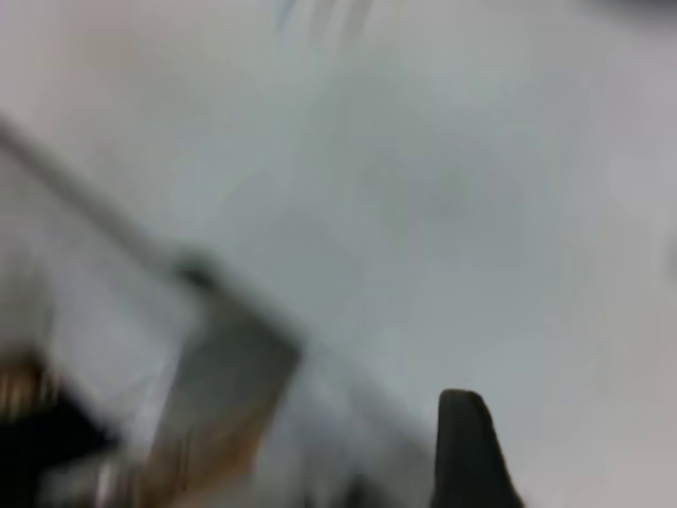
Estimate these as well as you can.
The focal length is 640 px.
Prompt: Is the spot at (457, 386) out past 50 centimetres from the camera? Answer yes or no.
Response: no

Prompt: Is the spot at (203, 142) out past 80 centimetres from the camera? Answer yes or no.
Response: no

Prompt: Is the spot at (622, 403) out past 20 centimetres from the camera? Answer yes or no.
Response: yes

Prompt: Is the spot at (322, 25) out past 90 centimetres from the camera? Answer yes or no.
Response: no

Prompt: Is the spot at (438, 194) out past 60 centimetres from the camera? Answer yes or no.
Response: no

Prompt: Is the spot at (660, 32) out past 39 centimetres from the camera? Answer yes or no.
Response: no

